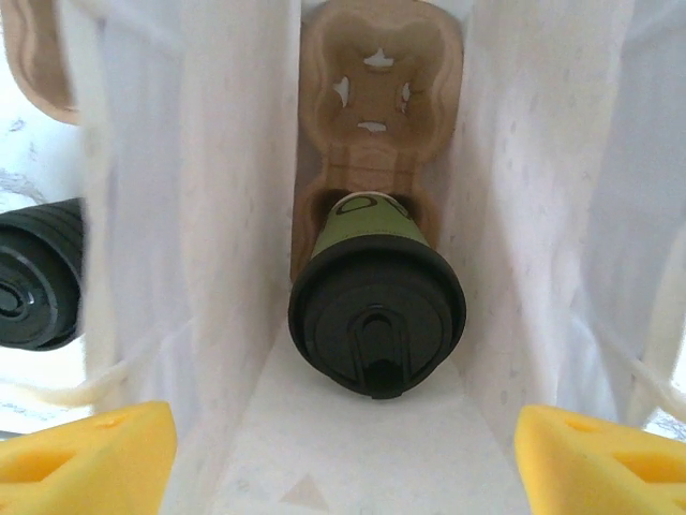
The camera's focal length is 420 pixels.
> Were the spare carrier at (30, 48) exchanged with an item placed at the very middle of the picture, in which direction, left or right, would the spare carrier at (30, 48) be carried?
right
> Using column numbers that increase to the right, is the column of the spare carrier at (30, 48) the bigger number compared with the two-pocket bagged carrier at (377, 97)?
no
